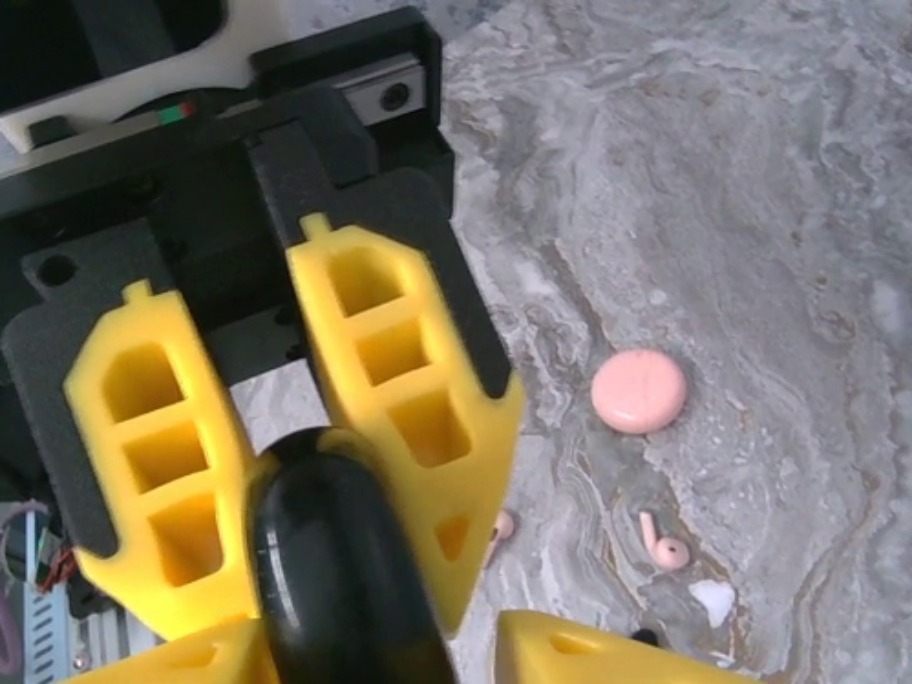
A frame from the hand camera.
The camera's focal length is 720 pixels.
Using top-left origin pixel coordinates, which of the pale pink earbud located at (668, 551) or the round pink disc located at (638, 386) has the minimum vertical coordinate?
the round pink disc
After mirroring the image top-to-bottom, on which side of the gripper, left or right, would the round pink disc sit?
right
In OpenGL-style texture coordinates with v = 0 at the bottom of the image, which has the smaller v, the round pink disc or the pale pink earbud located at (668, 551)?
the pale pink earbud
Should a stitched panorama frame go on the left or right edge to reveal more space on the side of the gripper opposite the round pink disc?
left
